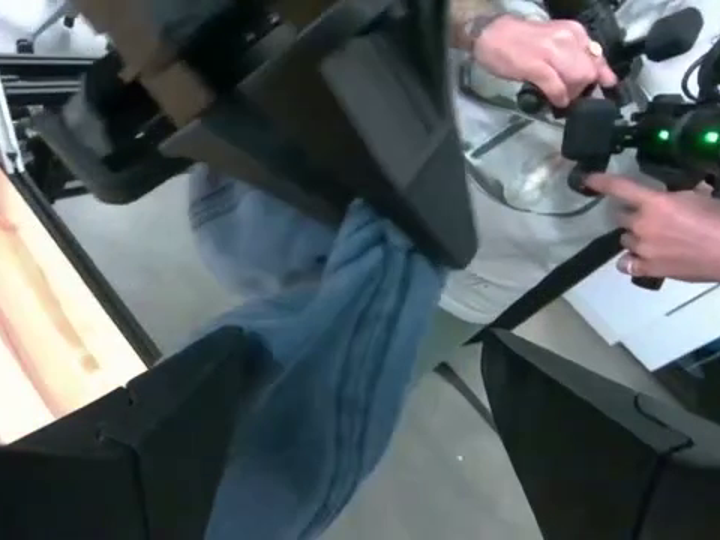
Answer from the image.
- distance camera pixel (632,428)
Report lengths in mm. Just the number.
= 67
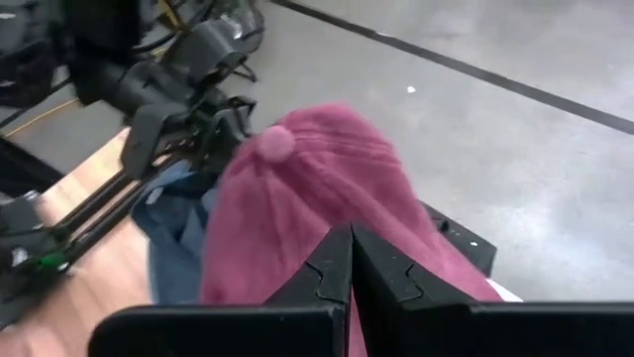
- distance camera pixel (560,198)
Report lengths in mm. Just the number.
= 1261
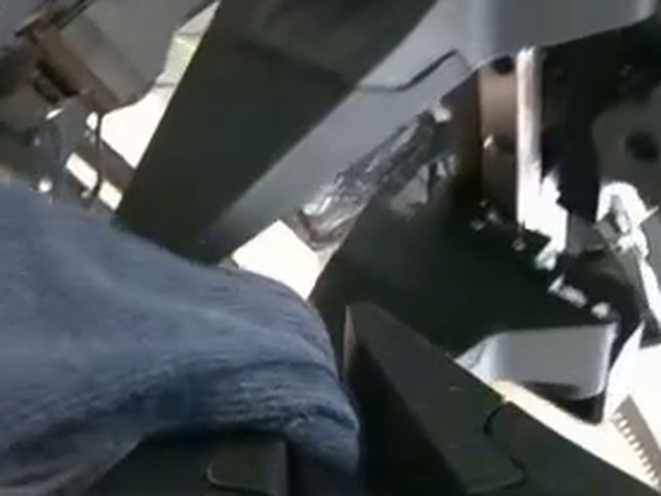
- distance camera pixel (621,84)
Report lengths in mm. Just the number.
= 146
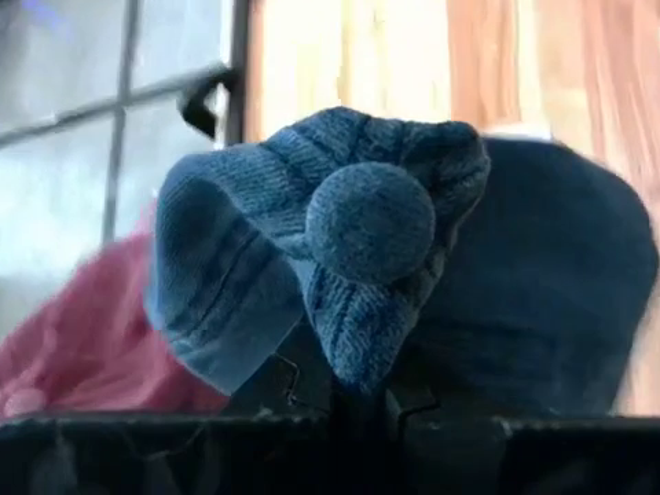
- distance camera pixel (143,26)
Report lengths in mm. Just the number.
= 1997
